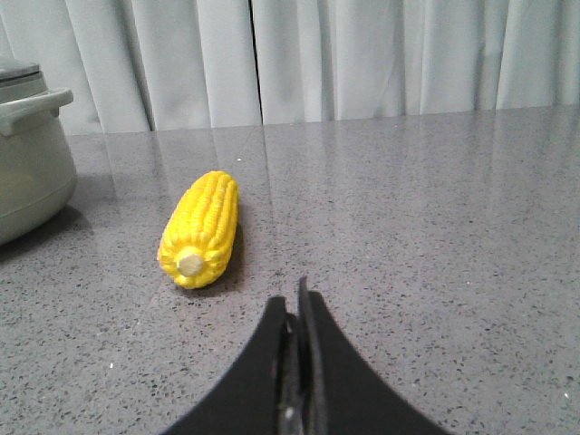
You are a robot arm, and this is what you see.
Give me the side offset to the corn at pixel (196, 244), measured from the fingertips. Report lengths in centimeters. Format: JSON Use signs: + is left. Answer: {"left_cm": 6.2}
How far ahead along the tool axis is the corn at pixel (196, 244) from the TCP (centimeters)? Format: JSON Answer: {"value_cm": 16.0}
